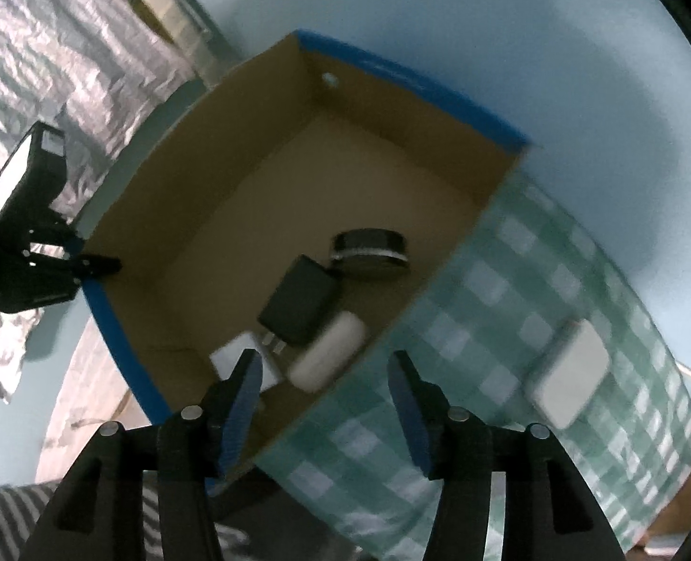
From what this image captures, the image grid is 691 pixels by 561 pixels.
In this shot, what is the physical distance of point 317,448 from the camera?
0.757 ft

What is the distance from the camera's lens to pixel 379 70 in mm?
187

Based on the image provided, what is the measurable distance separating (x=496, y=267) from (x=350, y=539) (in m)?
0.30

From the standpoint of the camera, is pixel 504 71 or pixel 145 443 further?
pixel 504 71

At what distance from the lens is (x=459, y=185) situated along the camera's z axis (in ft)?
0.82

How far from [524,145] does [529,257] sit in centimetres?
12.3

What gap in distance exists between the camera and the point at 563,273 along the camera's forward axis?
0.23 m

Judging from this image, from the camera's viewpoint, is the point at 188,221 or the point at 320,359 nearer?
the point at 320,359

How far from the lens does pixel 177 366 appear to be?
21.4 centimetres

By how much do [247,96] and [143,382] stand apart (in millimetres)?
255

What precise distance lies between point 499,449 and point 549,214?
0.893 feet

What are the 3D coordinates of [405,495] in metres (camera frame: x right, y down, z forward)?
(0.059, 0.195, 0.211)

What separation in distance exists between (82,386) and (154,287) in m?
0.96

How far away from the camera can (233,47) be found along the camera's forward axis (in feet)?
1.25

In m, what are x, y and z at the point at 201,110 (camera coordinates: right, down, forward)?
(-0.118, -0.145, 0.194)

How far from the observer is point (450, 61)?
0.20 metres

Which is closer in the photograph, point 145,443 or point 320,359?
point 145,443

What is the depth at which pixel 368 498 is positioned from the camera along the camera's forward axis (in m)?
0.21

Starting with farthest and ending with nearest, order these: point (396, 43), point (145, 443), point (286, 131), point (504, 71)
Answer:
point (286, 131) > point (396, 43) > point (504, 71) > point (145, 443)

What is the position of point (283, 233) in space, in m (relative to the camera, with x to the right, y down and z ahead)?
(-0.059, -0.045, 0.271)

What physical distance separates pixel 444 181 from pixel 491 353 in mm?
164

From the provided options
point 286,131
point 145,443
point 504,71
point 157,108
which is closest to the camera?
point 145,443

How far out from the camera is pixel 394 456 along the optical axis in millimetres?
221
